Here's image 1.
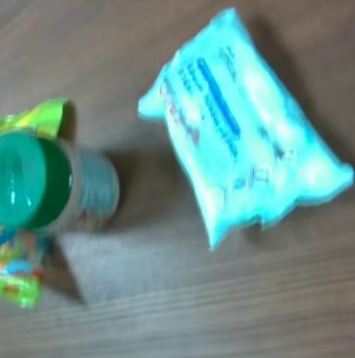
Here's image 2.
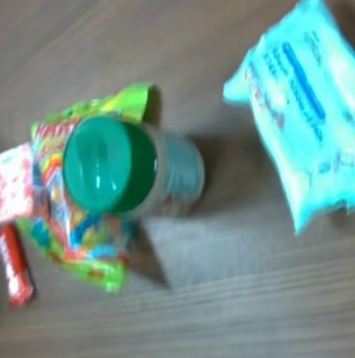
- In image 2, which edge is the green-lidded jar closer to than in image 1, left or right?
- Right
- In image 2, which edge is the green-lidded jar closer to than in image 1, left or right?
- Right
